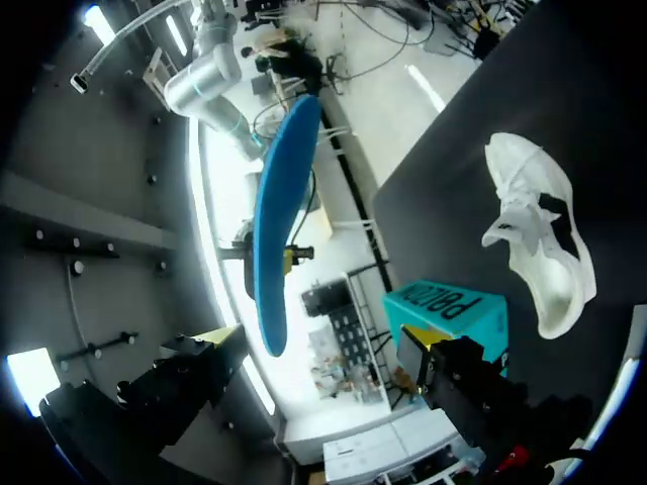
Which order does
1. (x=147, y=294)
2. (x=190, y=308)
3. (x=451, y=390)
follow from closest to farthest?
(x=451, y=390) < (x=147, y=294) < (x=190, y=308)

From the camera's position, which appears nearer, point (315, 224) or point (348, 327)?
point (348, 327)

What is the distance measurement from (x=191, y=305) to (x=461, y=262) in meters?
3.41

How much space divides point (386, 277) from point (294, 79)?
3789 mm

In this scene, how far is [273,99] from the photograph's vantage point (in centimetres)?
328.6

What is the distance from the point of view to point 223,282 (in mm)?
3043

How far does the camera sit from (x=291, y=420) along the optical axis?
116.10 inches

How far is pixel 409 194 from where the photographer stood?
23.35 inches

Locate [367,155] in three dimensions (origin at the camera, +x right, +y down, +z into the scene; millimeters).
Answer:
(545, -1197, 2509)

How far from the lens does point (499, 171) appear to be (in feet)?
0.67

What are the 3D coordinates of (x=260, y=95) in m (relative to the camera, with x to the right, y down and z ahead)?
(-1.272, -3.025, 3.277)

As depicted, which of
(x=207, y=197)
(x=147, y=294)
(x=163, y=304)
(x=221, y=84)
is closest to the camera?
(x=221, y=84)

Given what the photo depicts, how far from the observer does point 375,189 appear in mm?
2691

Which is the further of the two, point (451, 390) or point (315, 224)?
point (315, 224)

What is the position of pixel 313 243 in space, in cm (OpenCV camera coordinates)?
(-16.1, -8.2, 314.9)

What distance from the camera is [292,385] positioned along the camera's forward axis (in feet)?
9.90

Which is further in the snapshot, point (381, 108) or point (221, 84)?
point (381, 108)

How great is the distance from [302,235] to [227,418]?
3416 mm

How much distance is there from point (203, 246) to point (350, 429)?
11.948 feet

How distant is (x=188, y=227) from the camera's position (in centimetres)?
288.2

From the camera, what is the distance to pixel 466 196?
1.191ft

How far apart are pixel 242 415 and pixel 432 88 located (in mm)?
4718

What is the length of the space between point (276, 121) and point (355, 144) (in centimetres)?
158.0
